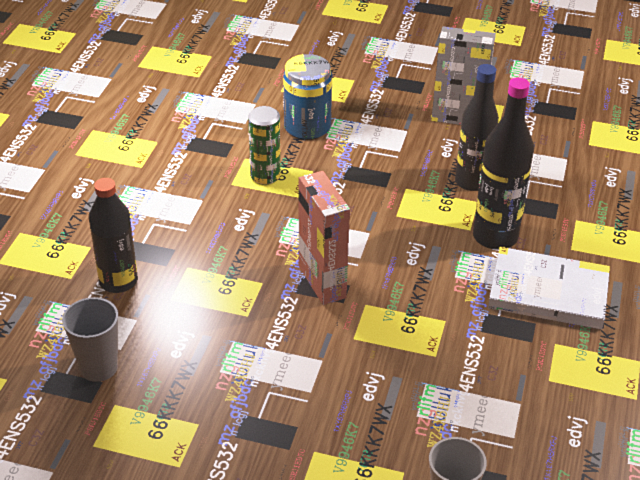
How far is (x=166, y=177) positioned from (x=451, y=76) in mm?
540

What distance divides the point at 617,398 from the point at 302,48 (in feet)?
3.329

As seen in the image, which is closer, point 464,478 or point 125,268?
point 464,478

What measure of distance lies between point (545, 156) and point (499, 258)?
31.8 cm

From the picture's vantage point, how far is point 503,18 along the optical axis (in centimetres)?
239.9

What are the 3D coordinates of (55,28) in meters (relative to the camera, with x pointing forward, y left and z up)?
(2.345, 0.542, 0.434)

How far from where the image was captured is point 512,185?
5.830 ft

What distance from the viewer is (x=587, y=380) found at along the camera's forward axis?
5.456 ft

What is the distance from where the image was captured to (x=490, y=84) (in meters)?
1.849

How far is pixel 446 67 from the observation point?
6.703 feet

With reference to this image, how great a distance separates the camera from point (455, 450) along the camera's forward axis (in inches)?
58.58

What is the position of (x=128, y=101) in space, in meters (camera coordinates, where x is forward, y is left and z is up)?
(2.159, 0.362, 0.262)

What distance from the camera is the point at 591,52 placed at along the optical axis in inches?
90.84

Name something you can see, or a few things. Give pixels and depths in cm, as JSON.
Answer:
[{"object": "cup", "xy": [93, 349], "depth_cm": 159.0}]

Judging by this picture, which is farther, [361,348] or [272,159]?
[272,159]

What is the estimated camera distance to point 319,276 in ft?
5.723

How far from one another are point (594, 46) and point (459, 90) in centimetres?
41.6

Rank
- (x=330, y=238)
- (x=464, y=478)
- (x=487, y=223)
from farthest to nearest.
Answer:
(x=487, y=223) → (x=330, y=238) → (x=464, y=478)
